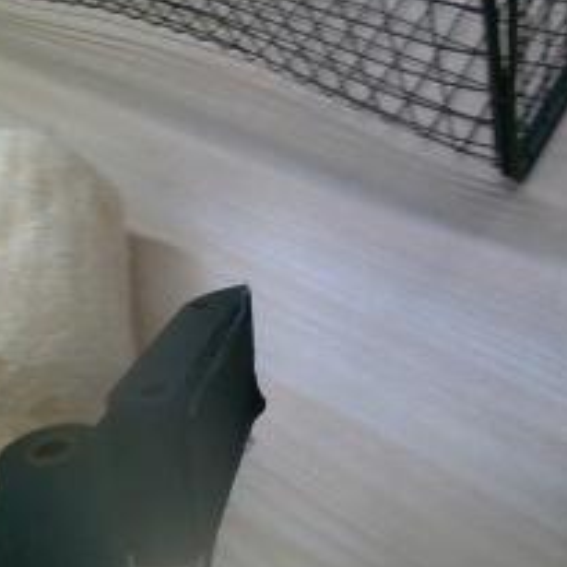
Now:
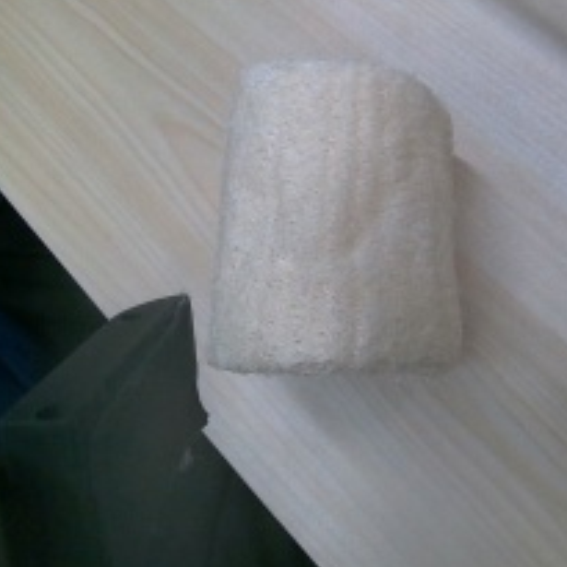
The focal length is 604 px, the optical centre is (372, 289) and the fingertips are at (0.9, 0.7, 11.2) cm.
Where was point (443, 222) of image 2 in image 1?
[89, 251]
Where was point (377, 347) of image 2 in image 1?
out of view
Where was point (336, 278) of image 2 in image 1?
out of view
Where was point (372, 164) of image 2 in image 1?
[1, 197]
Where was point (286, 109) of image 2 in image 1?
out of view
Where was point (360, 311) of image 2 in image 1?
out of view
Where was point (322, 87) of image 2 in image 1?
out of view
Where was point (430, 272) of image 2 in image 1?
[65, 285]
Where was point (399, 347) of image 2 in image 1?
[17, 346]
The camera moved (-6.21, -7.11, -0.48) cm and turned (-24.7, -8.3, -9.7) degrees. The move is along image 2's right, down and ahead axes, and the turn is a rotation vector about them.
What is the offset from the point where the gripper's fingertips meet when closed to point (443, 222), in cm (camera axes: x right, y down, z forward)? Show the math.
Same point in image 1: (89, 251)
Lens distortion: small
Without the rotation = (89, 251) rotated by (24.7, 8.3, 9.7) degrees = (192, -71)
Disparity in y = -71 - 222 = -293 px
Pixels from centre = -71 - 289 = -360 px
Depth = (focal length * move down - pixels from centre * move ahead) / disparity = (604 * (-7.11) - (-360) * (-0.48)) / (-293) = (-4294.44 - 172.8) / (-293) = -4467.24 / (-293) = 15.2 cm
Right of the camera = (x - centre x) * depth / focal length = (443 - 372) * 15.2 / 604 = 1.8 cm
Down from the camera = (y - centre y) * depth / focal length = (222 - 289) * 15.2 / 604 = -1.7 cm
From the fingertips = (right, down, depth) - fingertips = (1.8, -1.7, 15.2) - (0.9, 0.7, 11.2) = (0.9, -2.4, 4.0) cm
Between the fingers? no
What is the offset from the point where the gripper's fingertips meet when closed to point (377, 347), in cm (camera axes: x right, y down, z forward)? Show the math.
Same point in image 1: out of view, so can't triangulate
Depth: about 13.5 cm
Right of the camera = (x - centre x) * depth / focal length = (377 - 372) * 13.5 / 604 = 0.1 cm
Down from the camera = (y - centre y) * depth / focal length = (347 - 289) * 13.5 / 604 = 1.3 cm
From the fingertips = (right, down, depth) - fingertips = (0.1, 1.3, 13.5) - (0.9, 0.7, 11.2) = (-0.8, 0.6, 2.3) cm
Between the fingers? no
